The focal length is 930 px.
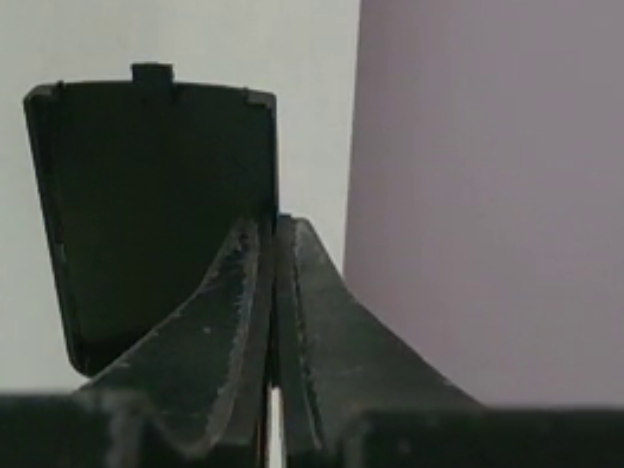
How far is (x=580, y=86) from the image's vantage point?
52.3 cm

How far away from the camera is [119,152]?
5.74 inches

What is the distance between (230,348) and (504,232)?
484mm

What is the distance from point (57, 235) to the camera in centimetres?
15.3

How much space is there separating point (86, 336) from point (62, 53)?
0.270 feet

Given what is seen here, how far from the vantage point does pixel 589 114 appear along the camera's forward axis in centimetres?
52.6

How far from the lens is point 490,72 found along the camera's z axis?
53.4 cm

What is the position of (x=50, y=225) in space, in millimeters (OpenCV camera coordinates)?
(-43, -2, 153)

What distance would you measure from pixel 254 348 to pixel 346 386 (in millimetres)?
14

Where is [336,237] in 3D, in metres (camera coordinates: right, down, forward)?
(0.013, 0.001, 0.504)

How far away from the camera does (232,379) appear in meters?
0.087

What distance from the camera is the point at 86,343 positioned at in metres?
0.165

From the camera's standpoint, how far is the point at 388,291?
597mm

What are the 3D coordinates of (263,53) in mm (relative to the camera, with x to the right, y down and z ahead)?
(-19, -70, 350)

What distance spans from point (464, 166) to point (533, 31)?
89 millimetres

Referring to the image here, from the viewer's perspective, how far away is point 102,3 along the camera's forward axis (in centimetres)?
23.0

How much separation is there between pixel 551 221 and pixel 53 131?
17.64 inches

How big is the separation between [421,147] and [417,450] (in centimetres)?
53.3
